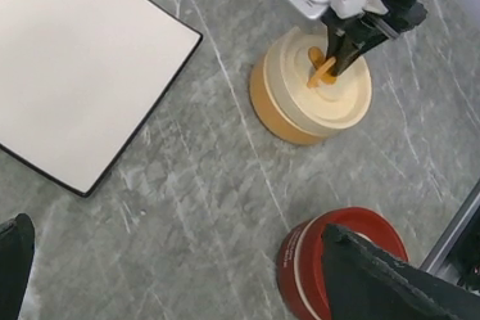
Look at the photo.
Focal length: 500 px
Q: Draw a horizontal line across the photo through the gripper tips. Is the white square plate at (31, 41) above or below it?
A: above
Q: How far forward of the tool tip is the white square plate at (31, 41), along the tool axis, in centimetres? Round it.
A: 30
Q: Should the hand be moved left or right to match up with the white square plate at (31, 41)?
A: left
